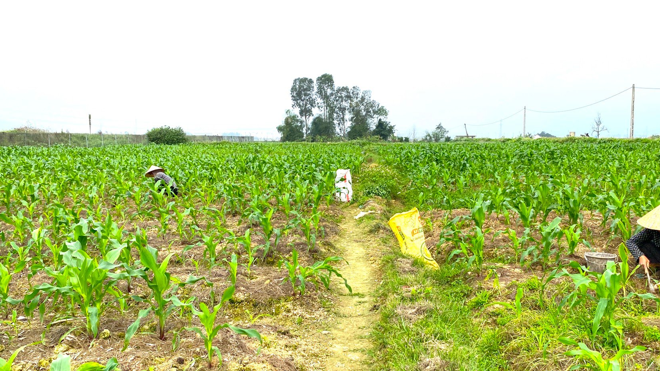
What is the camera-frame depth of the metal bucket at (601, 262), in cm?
476.6
